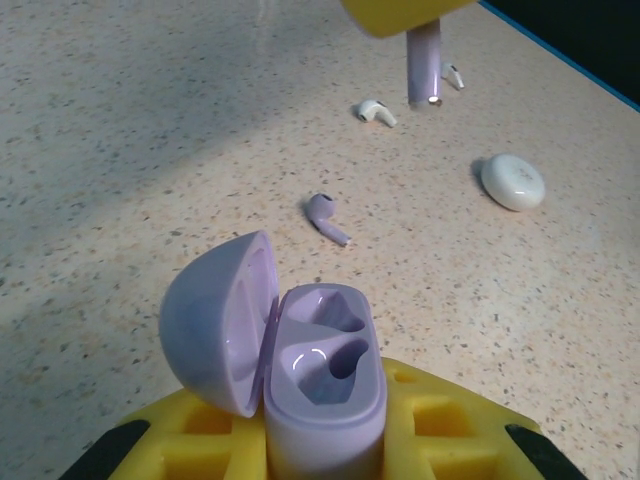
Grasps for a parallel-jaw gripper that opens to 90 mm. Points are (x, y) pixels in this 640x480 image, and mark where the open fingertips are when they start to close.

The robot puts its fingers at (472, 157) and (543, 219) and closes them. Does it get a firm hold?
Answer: Yes

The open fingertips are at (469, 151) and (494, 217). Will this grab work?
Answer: No

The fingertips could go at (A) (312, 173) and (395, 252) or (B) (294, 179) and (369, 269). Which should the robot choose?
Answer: B

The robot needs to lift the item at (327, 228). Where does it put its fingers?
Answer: [[314, 258], [325, 184]]

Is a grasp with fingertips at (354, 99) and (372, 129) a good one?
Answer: Yes

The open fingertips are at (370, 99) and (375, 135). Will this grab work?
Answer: Yes

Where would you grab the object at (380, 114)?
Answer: [[368, 93], [384, 142]]

